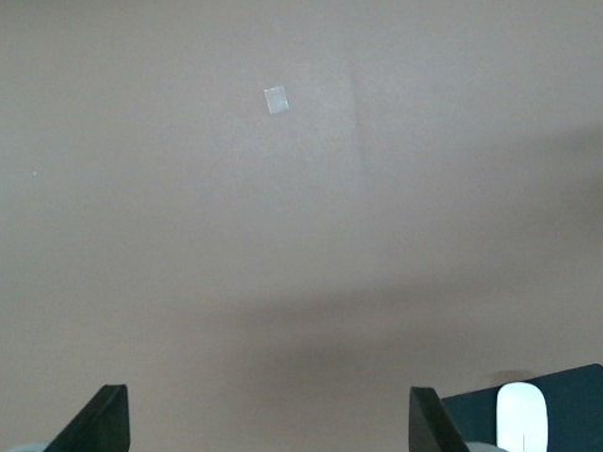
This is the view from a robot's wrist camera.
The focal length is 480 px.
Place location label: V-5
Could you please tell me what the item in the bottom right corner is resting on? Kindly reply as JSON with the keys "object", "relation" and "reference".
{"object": "white mouse", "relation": "on", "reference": "dark mat"}
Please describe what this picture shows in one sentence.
A plain greyish-beige surface with a small shiny patch on it, dark gripper fingers at the bottom edge, and a white mouse on a dark mat in the lower right corner.
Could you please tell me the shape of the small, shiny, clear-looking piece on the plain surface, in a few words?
Roughly square
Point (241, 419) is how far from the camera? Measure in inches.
24.2 in.
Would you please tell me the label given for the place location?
V-5
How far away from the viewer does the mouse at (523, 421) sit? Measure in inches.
22.2 in.
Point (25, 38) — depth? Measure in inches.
23.3 in.
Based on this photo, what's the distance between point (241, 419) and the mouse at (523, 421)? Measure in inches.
13.6 in.
